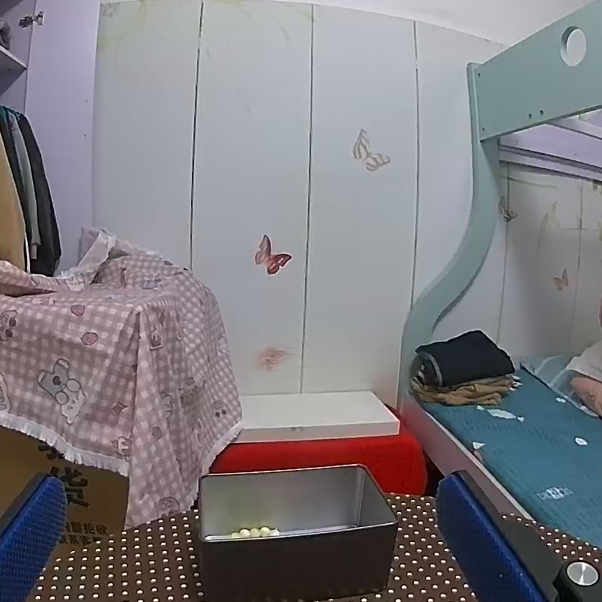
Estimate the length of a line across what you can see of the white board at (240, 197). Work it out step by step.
Physical span ≈ 39.2 cm
Opposite edges: (194, 196), (307, 199)
Span in the image = √((307 − 194)² + (199 − 196)²) = 113 px
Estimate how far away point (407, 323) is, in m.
1.671
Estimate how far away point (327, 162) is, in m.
1.532
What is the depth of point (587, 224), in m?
1.600
